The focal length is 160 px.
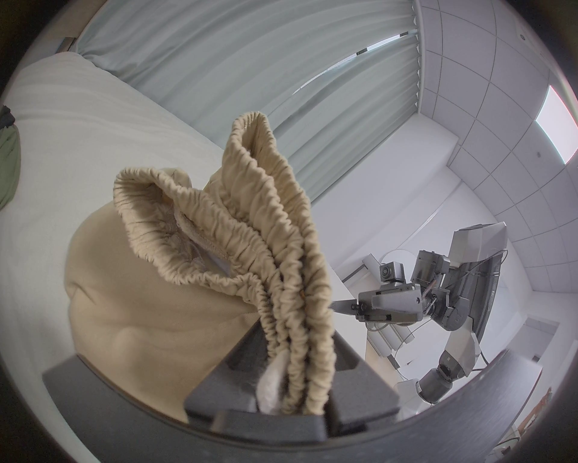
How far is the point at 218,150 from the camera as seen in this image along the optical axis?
35.14 inches

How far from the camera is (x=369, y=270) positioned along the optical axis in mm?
2219

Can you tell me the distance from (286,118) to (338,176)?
3.771ft

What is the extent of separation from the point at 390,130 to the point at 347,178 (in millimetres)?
995

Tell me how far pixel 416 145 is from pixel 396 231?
1.349m

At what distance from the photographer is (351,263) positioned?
2.355 metres

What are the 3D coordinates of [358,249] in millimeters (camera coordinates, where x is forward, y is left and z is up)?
(2321, -1083, -268)

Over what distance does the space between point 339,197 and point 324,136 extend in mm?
873

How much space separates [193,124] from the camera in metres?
0.800

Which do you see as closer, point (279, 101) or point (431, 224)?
point (279, 101)

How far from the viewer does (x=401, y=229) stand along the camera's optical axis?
2.182 metres

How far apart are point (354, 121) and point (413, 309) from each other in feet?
6.071

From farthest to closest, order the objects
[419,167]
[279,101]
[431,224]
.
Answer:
[431,224] → [419,167] → [279,101]

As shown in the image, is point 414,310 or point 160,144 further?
point 160,144

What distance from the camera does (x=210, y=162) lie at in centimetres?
60.8

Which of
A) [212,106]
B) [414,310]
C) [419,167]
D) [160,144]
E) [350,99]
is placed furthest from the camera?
[419,167]

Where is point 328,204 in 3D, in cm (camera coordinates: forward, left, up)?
(208.0, -53.6, 37.0)

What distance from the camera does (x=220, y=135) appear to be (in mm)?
962

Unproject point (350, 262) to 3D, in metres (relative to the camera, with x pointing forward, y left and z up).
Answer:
(2.362, -0.973, -0.492)

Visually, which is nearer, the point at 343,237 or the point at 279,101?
the point at 279,101

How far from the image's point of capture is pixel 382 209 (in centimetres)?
183.8

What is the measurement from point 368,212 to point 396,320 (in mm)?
1988

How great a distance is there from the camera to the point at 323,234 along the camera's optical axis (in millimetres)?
2051
